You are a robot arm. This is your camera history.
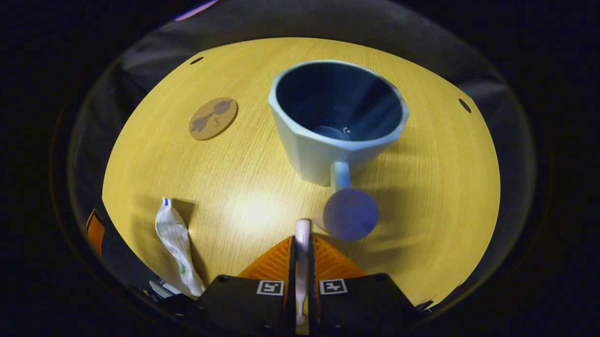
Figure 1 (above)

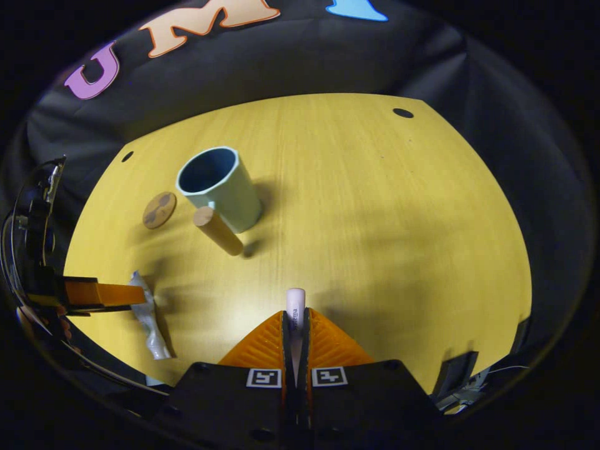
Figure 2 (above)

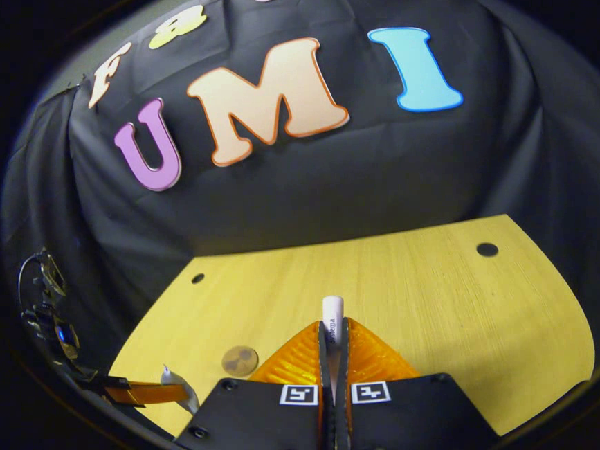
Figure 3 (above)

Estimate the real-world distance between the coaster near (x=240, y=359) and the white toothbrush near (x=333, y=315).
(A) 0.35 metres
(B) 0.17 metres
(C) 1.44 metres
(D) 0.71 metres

A

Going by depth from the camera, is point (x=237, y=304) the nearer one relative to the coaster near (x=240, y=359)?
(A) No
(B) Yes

A

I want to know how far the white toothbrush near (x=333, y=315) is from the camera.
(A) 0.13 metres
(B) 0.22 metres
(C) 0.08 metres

A

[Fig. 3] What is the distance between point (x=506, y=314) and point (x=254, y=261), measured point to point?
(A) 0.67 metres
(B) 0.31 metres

A

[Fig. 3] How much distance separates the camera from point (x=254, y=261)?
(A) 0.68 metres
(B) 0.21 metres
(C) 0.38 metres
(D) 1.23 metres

A

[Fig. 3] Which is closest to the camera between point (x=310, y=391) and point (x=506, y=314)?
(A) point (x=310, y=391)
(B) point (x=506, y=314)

A

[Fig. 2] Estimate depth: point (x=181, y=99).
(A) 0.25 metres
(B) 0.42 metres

B

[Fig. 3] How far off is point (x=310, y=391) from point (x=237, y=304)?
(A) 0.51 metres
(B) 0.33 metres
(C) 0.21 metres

A

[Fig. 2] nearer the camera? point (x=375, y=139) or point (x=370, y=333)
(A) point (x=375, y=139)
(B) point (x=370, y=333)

B

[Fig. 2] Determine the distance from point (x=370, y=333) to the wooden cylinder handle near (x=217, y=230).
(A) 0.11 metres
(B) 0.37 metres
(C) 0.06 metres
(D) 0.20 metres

D

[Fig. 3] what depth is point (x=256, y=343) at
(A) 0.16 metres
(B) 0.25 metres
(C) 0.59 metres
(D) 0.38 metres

D

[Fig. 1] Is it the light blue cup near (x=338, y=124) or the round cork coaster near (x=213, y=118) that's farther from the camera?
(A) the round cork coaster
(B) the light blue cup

A

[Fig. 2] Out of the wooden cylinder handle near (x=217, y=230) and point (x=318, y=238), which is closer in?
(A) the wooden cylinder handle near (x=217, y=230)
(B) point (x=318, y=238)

A

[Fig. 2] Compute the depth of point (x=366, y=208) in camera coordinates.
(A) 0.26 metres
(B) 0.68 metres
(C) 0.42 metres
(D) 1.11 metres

A

